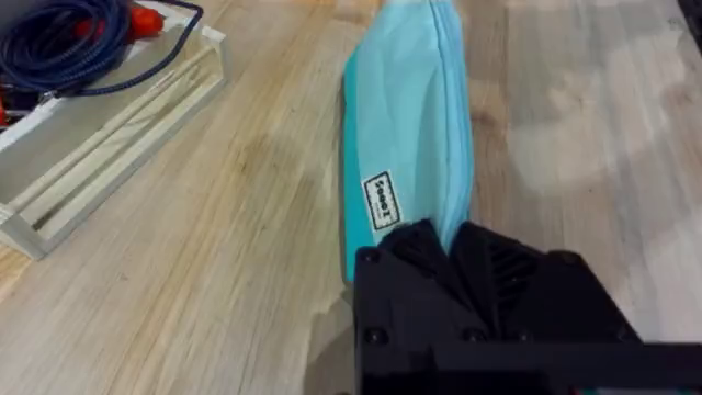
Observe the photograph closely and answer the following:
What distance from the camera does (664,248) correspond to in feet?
1.002

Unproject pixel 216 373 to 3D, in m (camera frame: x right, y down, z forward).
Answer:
(-0.068, 0.089, 0.207)

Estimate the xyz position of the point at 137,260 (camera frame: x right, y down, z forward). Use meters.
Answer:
(-0.122, 0.034, 0.232)

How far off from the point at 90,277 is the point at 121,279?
0.053 ft

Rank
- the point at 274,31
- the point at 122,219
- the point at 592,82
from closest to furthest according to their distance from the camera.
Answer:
the point at 122,219
the point at 274,31
the point at 592,82

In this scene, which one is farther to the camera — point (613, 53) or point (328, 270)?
point (613, 53)

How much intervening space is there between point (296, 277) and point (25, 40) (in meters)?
0.222

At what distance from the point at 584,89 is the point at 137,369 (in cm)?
44.2

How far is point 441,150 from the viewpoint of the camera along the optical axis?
0.625 feet

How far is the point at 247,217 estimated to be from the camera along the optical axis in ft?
0.849

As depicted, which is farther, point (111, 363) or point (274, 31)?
point (274, 31)

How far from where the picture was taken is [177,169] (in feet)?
0.882

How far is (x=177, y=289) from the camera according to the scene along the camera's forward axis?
22.7 cm

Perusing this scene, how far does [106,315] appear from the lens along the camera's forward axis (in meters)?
0.213

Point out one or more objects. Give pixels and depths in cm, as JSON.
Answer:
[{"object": "tray", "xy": [99, 121], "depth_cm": 25.8}, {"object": "bag", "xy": [406, 131], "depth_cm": 20.8}]

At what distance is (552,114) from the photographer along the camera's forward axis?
1.212ft

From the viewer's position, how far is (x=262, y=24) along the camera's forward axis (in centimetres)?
36.7

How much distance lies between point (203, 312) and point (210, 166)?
10.1cm
